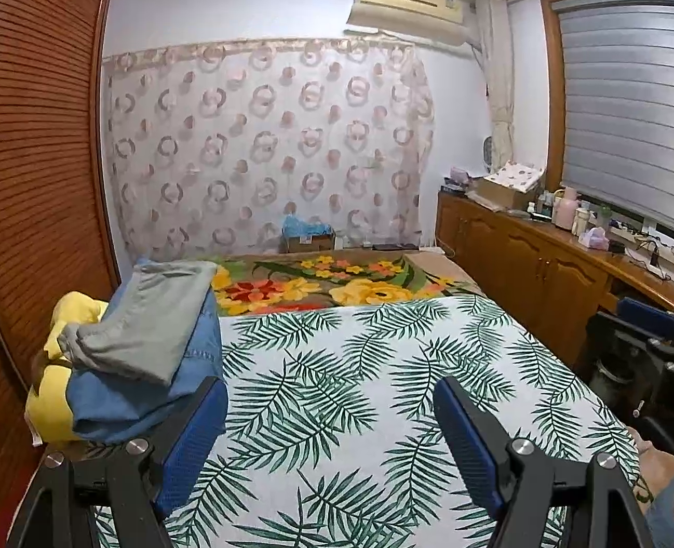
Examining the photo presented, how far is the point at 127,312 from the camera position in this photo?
32.1 centimetres

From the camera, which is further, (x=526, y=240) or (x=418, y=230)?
(x=418, y=230)

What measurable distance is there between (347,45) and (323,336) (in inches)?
79.69

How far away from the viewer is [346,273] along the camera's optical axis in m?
1.359

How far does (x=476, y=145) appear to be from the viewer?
211.7 centimetres

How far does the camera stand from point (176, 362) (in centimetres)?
27.3

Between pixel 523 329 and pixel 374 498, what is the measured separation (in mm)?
397

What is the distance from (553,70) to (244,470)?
229.1 cm

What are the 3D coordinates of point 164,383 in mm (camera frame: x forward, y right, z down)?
(248, -155, 95)

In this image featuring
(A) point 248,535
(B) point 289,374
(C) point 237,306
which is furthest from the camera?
(C) point 237,306

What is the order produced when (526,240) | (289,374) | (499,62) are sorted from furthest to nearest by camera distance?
(499,62) → (526,240) → (289,374)

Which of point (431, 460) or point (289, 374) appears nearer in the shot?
point (431, 460)

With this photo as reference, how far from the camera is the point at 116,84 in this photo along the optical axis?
1.456 meters

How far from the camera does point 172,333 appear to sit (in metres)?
0.299

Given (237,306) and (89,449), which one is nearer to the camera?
(89,449)

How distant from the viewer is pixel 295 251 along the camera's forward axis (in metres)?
1.926

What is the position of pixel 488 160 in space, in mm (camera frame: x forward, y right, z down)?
(2085, 1112, -854)

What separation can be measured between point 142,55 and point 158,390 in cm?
222.0

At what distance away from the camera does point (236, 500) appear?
0.219 metres

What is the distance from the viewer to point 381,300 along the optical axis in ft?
3.776

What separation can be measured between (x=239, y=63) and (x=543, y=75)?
1890 mm

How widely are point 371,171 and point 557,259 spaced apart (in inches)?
50.70

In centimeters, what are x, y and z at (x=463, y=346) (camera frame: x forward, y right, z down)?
(44.2, 18.7, 10.4)
